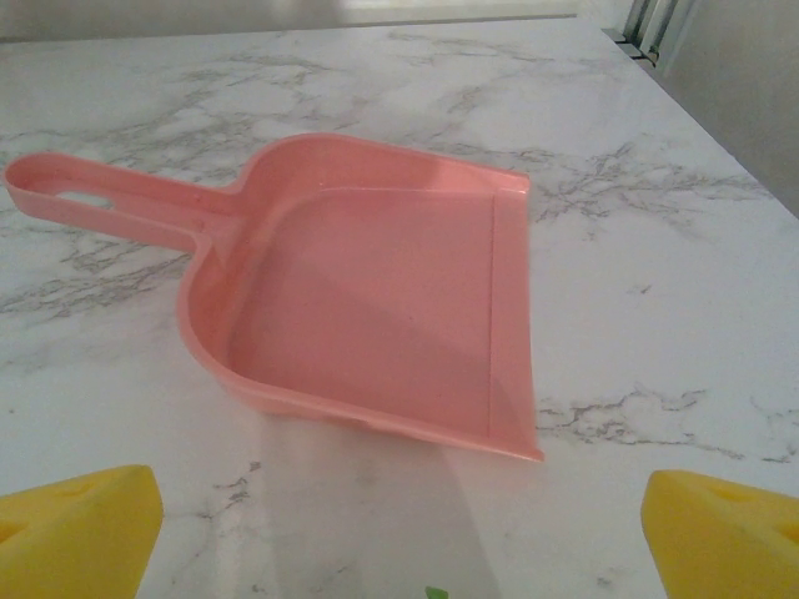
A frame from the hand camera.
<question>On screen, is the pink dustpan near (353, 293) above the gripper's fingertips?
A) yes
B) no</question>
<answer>A</answer>
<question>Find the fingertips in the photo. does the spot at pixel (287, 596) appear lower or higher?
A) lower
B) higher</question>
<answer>A</answer>
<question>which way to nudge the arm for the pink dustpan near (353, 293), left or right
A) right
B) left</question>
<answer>B</answer>
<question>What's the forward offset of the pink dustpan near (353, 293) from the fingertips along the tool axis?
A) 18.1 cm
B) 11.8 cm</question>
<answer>B</answer>
